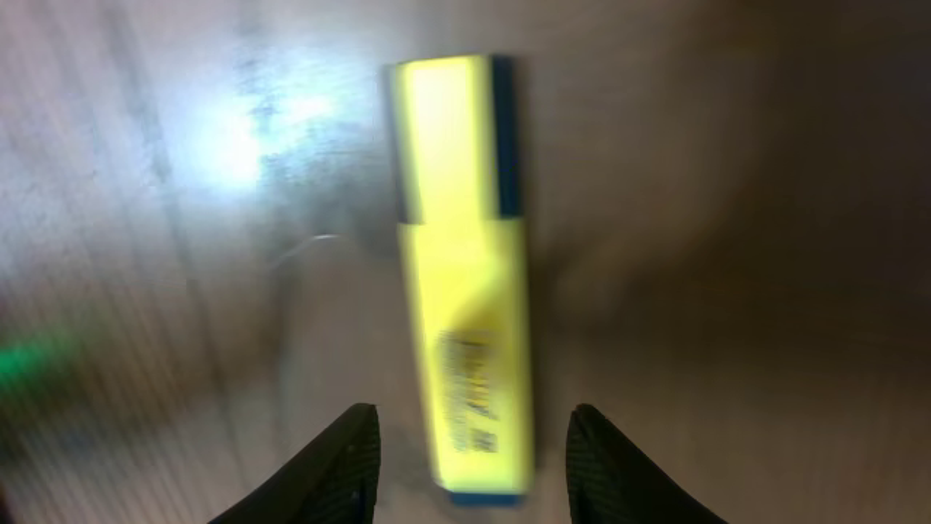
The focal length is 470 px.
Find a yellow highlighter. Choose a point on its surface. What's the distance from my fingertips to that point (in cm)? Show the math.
Where the fingertips would meet: pixel (464, 430), depth ≈ 9.5 cm
Yellow highlighter: pixel (460, 230), depth ≈ 10.0 cm
Forward = object depth − fingertip depth = 10.0 − 9.5 = 0.5 cm
Right of the fingertips ≈ -0.1 cm
Down from the fingertips ≈ -4.0 cm
Straight-line distance = √(forward² + right² + down²) = √(0.5² + (-0.1)² + (-4.0)²) = 4.0 cm
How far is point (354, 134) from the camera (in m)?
0.109
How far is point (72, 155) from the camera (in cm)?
11.8
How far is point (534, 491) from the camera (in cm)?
14.0
